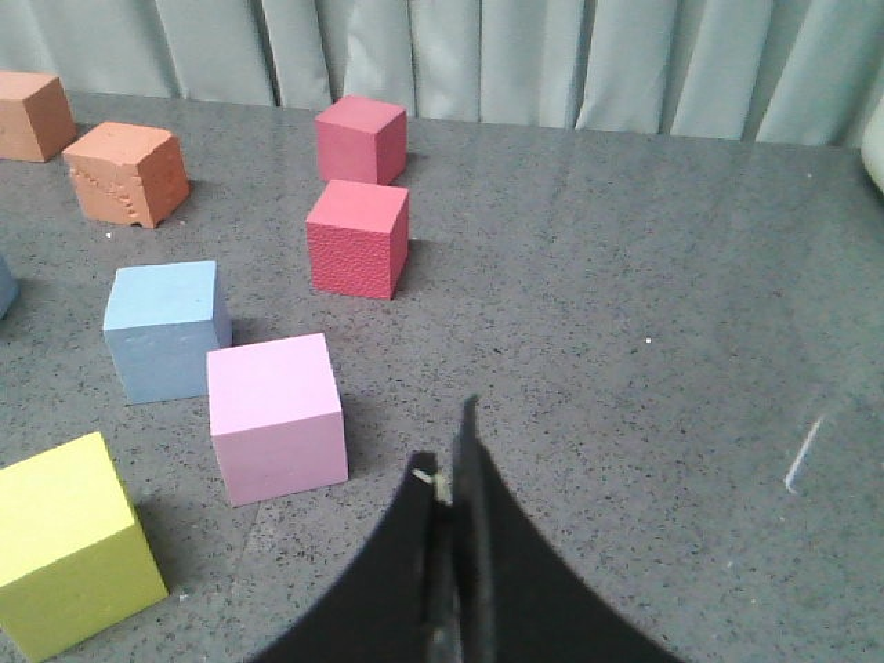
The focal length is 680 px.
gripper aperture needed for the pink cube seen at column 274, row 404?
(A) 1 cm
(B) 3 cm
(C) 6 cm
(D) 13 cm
(C)
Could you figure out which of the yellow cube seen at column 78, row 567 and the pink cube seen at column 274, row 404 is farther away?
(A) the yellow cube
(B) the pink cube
(B)
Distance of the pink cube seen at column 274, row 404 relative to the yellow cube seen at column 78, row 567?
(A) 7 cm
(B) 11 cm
(B)
